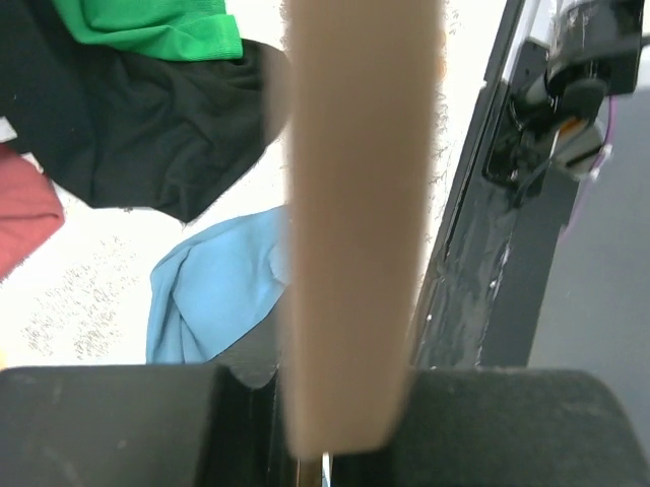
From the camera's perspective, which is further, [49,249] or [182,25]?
[182,25]

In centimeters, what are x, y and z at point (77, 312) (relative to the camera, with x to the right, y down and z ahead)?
(-21.7, 6.0, 35.8)

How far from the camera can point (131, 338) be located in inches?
14.19

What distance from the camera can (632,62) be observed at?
32.8 cm

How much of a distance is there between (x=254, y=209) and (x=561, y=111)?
32.5 centimetres

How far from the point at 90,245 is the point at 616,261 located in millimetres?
564

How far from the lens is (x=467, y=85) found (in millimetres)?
467

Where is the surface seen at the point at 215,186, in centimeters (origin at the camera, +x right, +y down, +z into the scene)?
(-9.8, -5.9, 38.7)

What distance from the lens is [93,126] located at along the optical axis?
0.357 meters

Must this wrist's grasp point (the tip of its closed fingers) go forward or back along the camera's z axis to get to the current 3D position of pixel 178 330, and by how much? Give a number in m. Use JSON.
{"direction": "forward", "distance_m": 0.206}

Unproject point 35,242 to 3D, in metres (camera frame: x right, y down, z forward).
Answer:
(-0.258, -0.004, 0.360)

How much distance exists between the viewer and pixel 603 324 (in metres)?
0.437

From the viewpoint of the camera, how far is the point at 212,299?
0.365 metres

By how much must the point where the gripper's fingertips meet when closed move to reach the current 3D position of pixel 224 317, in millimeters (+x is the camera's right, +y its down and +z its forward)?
(-82, 46, 213)

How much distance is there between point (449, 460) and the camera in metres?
0.029

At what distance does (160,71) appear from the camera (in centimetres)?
36.6

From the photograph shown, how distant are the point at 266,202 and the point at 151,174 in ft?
0.365

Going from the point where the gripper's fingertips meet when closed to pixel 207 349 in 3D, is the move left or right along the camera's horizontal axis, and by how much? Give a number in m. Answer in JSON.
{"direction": "left", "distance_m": 0.096}

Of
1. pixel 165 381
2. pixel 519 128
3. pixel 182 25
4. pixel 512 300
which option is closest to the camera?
pixel 165 381

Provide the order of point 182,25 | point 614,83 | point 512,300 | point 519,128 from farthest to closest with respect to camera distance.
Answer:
point 519,128 → point 512,300 → point 182,25 → point 614,83

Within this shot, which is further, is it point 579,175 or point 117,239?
point 579,175

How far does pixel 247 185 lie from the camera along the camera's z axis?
0.403 meters

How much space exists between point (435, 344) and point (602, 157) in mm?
313

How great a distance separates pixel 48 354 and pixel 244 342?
1.134 ft

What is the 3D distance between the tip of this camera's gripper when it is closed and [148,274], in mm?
273

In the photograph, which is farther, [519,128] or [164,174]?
[519,128]

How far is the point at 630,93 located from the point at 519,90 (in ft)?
0.391
